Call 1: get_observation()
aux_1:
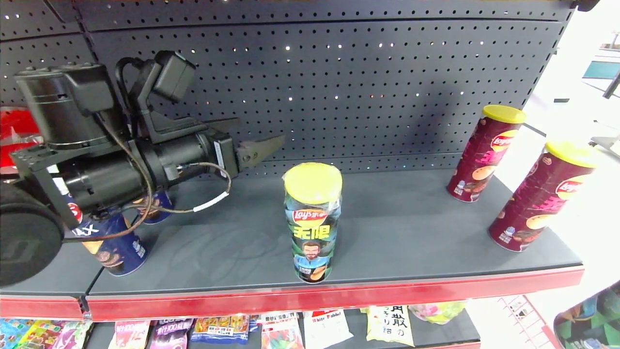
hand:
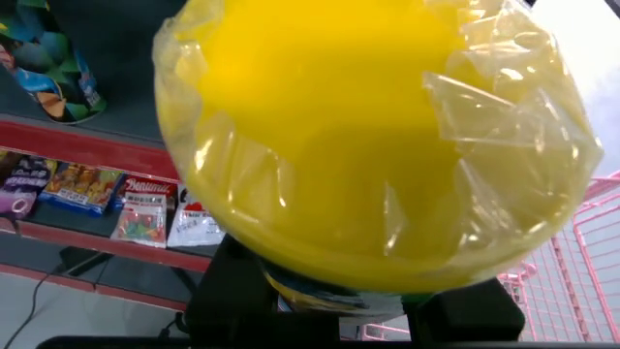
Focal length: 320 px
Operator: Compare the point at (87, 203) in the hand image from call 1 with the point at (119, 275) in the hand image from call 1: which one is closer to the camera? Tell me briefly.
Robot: The point at (87, 203) in the hand image from call 1 is closest.
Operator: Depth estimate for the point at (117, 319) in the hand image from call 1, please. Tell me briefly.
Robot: 109.6 centimetres.
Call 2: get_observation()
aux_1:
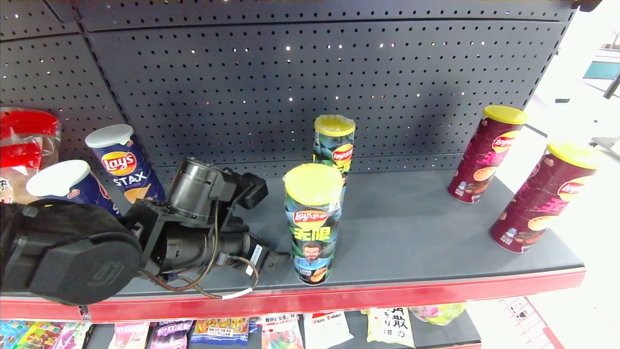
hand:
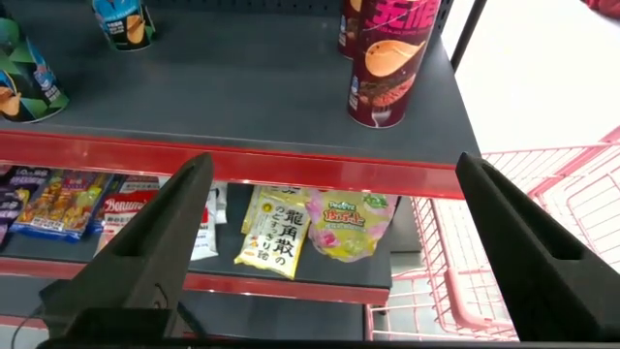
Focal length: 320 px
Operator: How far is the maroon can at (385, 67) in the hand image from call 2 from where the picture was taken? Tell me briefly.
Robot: That's 28.9 centimetres.
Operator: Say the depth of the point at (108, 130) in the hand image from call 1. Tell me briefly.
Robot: It's about 37.5 centimetres away.
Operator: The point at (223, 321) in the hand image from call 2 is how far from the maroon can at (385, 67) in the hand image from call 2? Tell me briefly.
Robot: Looks like 95.3 centimetres.
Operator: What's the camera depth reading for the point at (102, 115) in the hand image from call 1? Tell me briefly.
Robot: Estimated at 38.6 centimetres.
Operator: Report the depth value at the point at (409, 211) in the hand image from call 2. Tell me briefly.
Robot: Approximately 127.5 centimetres.
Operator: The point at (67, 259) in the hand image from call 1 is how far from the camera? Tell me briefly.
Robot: Depth: 108.4 centimetres.
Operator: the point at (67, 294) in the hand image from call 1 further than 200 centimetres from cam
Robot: no
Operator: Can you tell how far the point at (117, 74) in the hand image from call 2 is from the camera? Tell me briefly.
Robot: Close to 41.1 centimetres.
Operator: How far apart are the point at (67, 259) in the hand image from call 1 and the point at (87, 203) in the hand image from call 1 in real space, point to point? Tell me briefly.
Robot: About 50.3 centimetres, straight-line.
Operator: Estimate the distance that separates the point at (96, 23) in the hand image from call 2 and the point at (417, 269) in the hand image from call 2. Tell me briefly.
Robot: Approximately 115.1 centimetres.
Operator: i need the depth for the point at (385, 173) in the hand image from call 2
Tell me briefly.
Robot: Roughly 33.2 centimetres from the viewpoint.
